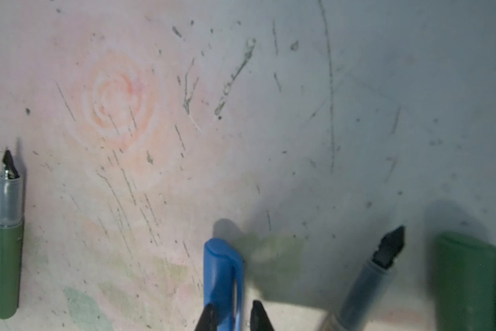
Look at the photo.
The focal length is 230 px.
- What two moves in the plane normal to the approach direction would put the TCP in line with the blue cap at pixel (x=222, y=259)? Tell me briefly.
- About 0.3 cm to the left and 1.8 cm up.
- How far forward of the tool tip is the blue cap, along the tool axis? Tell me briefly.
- Looks like 0.9 cm.
